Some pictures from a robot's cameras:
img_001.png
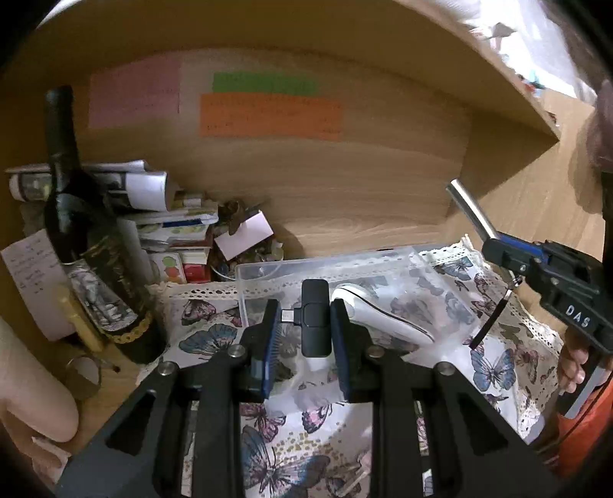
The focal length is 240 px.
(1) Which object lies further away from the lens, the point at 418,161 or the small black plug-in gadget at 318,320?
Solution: point at 418,161
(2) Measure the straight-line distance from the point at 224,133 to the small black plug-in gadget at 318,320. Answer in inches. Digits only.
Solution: 10.9
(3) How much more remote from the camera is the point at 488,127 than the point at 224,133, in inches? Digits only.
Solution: 2.0
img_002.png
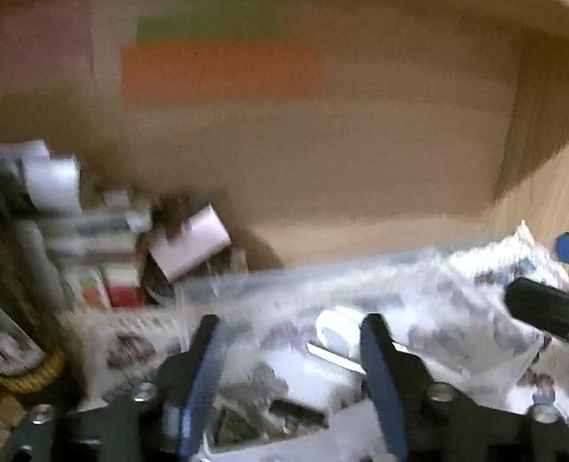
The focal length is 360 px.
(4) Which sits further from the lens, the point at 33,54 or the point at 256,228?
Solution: point at 256,228
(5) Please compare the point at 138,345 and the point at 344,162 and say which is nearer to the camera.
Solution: point at 138,345
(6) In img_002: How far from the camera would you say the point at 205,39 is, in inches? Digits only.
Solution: 12.0
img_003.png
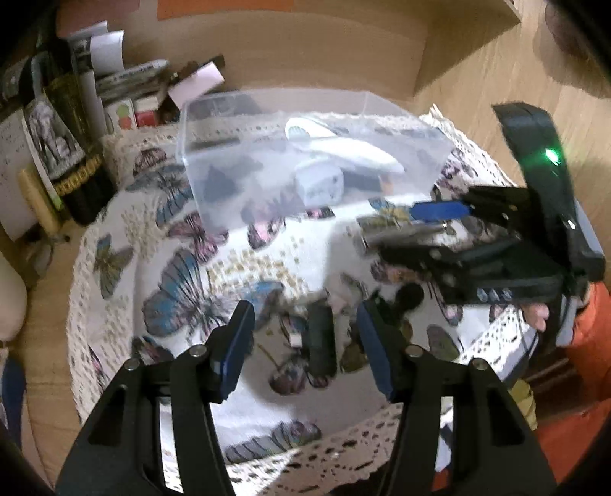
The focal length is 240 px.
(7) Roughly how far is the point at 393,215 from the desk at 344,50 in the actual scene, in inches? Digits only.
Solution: 13.5
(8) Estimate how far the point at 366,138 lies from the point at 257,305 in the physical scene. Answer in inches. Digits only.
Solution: 5.6
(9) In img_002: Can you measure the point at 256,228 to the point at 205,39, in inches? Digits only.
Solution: 8.6
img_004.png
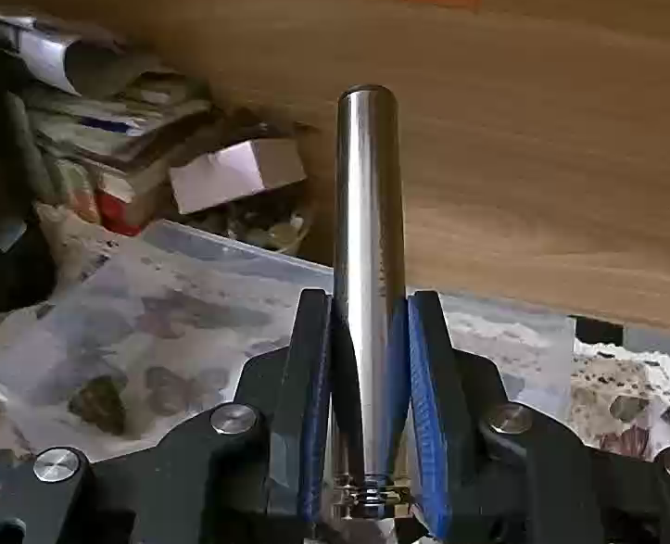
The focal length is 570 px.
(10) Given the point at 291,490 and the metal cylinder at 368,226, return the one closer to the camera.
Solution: point at 291,490
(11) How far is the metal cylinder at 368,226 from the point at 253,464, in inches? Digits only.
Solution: 2.5
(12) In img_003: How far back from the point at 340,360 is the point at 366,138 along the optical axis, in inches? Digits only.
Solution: 1.3
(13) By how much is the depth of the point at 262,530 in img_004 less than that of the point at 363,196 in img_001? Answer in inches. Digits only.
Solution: 13.1
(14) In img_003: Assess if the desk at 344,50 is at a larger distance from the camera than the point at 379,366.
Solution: Yes
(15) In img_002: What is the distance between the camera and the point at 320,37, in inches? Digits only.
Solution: 13.1
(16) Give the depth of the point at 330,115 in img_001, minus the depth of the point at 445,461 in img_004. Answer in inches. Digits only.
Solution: 8.9
